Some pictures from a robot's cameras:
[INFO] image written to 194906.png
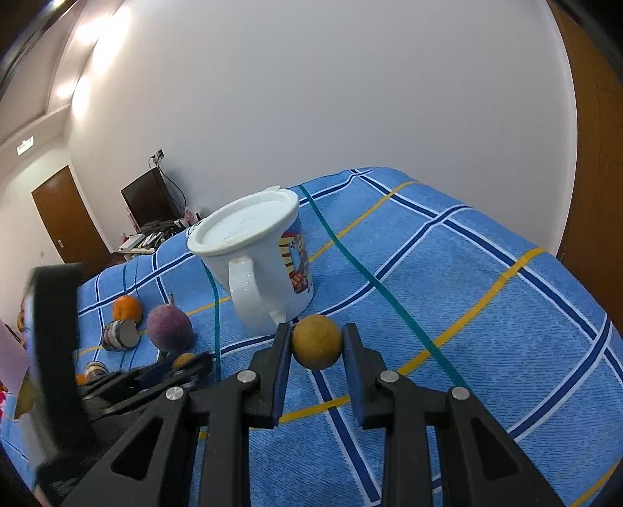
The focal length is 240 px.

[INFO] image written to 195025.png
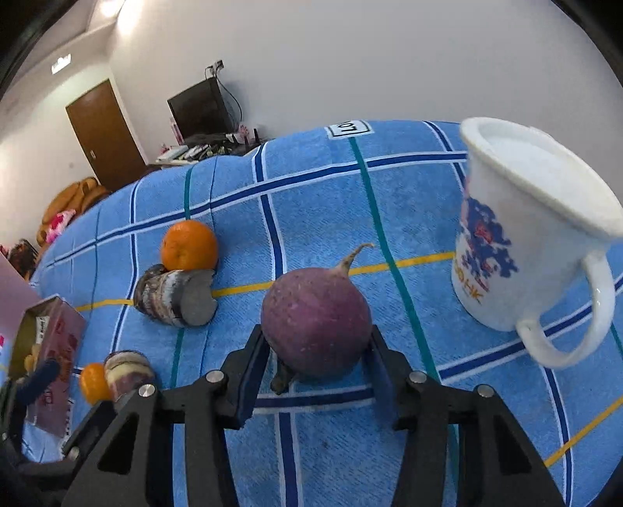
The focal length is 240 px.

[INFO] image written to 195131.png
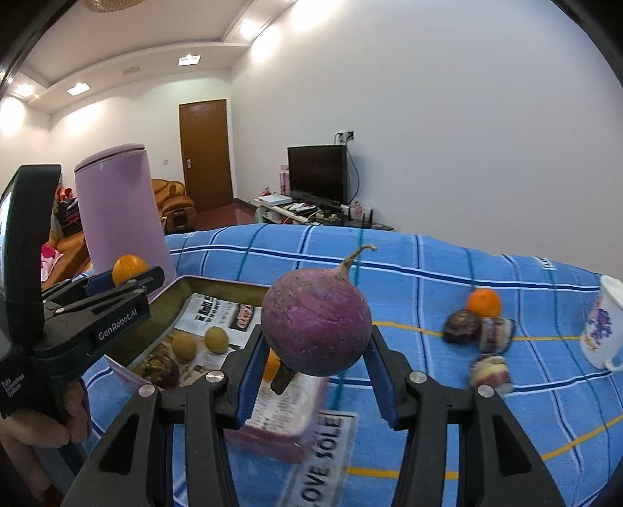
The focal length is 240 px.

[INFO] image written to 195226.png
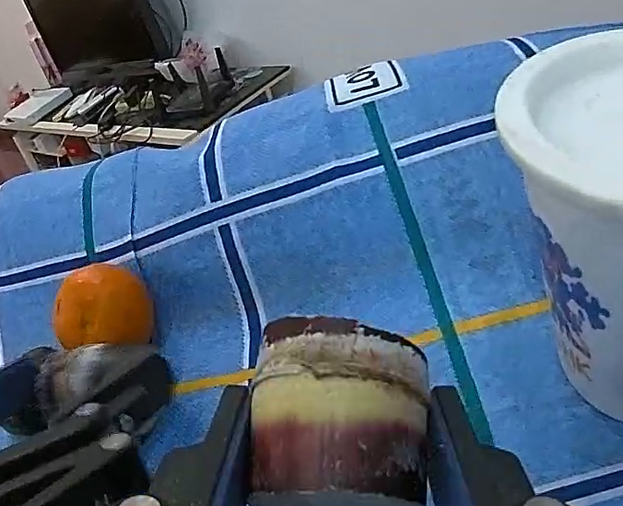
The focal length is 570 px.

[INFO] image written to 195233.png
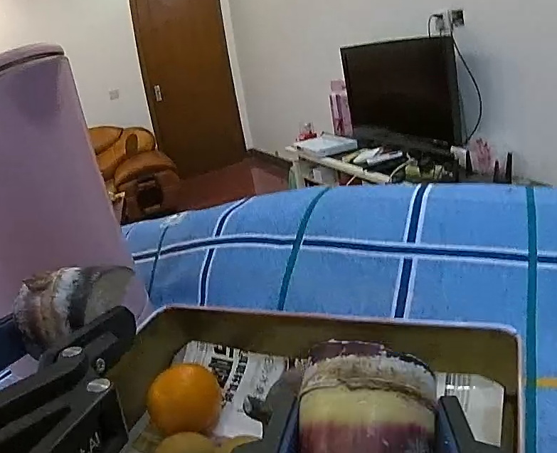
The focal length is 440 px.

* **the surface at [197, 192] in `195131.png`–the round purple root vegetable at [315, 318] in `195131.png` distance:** 4442 mm
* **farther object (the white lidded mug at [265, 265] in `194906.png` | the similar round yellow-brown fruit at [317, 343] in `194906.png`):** the white lidded mug
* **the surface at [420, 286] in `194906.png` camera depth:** 165 mm
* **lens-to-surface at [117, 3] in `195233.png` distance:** 3681 mm
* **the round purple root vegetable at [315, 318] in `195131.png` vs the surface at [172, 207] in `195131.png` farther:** the surface at [172, 207] in `195131.png`
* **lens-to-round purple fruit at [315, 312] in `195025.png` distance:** 87 mm
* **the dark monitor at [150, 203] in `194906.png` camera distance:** 1556 mm
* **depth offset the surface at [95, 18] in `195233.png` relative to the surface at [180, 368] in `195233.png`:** 3431 mm
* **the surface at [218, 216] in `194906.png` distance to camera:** 215 mm
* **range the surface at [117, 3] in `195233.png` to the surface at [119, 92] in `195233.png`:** 910 mm
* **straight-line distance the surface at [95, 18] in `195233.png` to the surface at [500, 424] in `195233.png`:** 4511 mm
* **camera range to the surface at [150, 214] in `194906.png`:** 1648 mm
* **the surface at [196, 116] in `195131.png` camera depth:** 3184 mm
